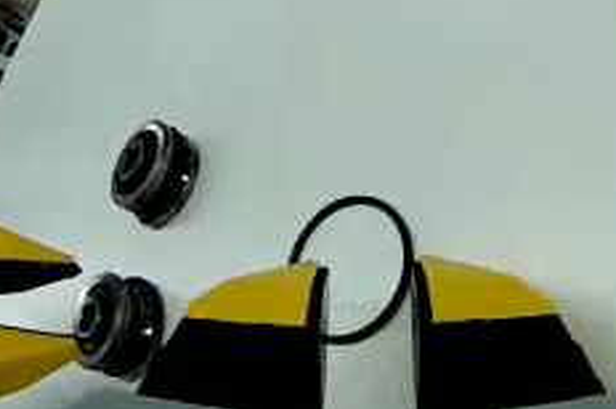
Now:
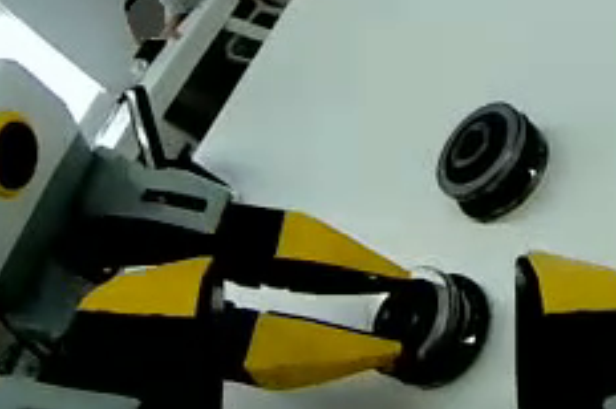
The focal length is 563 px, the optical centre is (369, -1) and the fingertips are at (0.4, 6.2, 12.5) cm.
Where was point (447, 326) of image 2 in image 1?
[124, 321]
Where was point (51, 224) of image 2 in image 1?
out of view
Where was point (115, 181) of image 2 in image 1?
out of view
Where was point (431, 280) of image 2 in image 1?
[107, 282]
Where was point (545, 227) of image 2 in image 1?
[203, 228]
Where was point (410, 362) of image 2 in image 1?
[100, 354]
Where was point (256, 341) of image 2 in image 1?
out of view
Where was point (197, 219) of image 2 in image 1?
out of view
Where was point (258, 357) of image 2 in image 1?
out of view
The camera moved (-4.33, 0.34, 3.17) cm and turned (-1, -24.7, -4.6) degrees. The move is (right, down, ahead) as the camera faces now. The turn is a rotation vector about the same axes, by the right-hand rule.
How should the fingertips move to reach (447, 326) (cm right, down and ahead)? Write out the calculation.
Same point in image 1: (124, 321)
Lens distortion: too large to triangulate
Estimated depth ~ 15.3 cm
Right of the camera ~ 2.4 cm
Down from the camera ~ 10.2 cm
Offset = (right, down, depth) - fingertips = (2.4, 10.2, 15.3) - (0.4, 6.2, 12.5) = (2.0, 4.0, 2.8) cm
Between the fingers? no
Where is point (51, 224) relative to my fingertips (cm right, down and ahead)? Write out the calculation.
Same point in image 1: out of view, so can't triangulate
Estimated depth ~ 16.3 cm
Right of the camera ~ -11.1 cm
Down from the camera ~ 7.9 cm
Offset = (right, down, depth) - fingertips = (-11.1, 7.9, 16.3) - (0.4, 6.2, 12.5) = (-11.5, 1.7, 3.8) cm
Between the fingers? no
